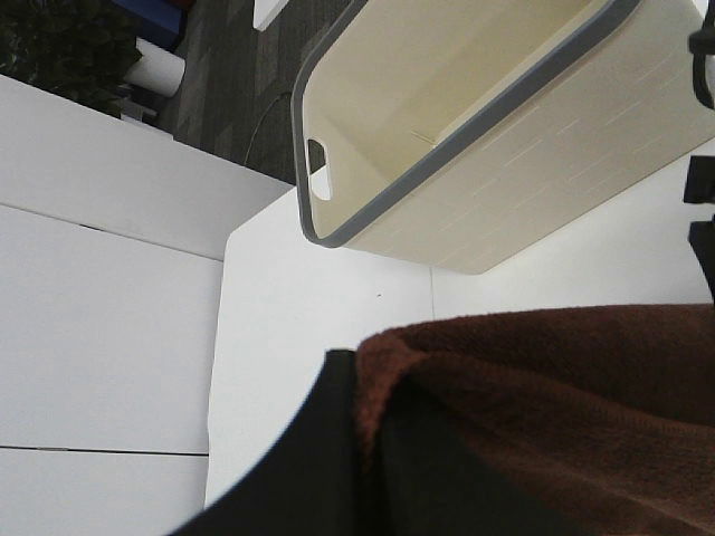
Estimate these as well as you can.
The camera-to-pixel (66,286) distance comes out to 38.6 inches.
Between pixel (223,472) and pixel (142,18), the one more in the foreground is pixel (223,472).
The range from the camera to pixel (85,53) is 139.7 inches.
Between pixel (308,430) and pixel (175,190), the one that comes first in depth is pixel (308,430).
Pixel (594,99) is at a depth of 15.3 inches.
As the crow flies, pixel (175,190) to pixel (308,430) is 48.7 inches.
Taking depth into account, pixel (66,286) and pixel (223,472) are 16.8 inches apart.
